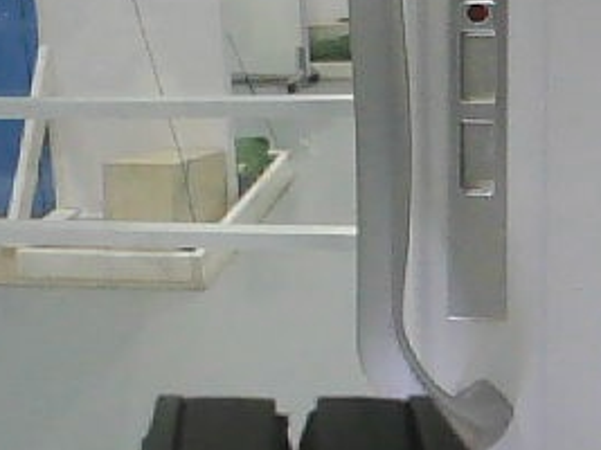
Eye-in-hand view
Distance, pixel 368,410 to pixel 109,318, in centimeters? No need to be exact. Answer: 51 centimeters.
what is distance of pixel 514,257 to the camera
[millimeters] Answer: 534 millimeters.
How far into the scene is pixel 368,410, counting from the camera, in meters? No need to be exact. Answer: 0.11 meters.
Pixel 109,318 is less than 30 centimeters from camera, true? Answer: No.
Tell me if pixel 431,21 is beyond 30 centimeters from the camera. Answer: Yes.
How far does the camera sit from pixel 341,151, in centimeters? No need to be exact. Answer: 55 centimeters.
